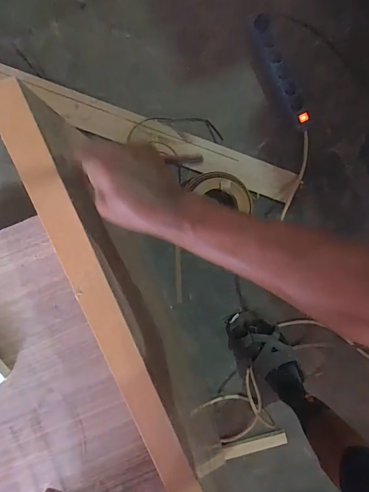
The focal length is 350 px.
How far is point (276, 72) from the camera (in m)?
0.847
